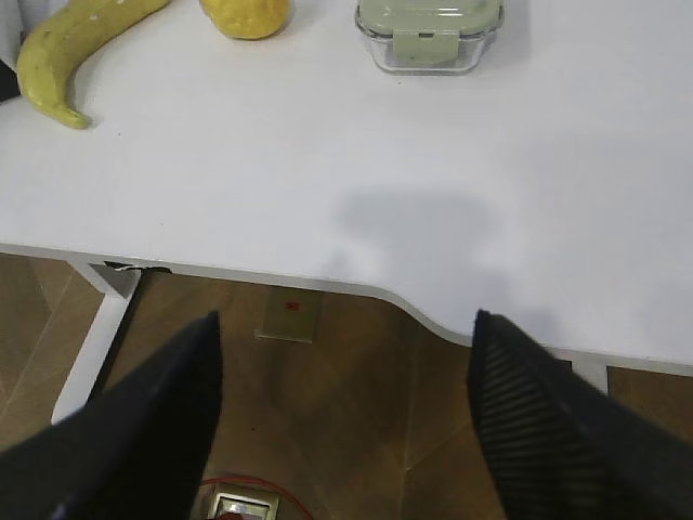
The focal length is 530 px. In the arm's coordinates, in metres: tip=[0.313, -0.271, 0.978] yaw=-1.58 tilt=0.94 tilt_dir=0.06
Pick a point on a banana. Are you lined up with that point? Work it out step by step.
Banana: pixel (66, 38)
Going straight down, the gripper lands at: (367, 457)
Offset right in the picture ≈ -0.241 m
Offset up in the picture ≈ 0.333 m
Picture right, in the arm's axes = (cos(yaw), sin(yaw)) = (cos(-1.58), sin(-1.58)) = (-0.009, -1.000)
Picture up, in the arm's axes = (-sin(yaw), cos(yaw)) = (1.000, -0.009)
Move = offset right × picture right + offset up × picture up = -0.241 × (-0.009, -1.000) + 0.333 × (1.000, -0.009) = (0.335, 0.238) m
Goal = tip + move = (0.313, -0.271) + (0.335, 0.238) = (0.648, -0.033) m
Length of the move = √(0.335² + 0.238²) = 0.411 m
Lined up (within 0.02 m)? 0.411 ≥ 0.02, so no
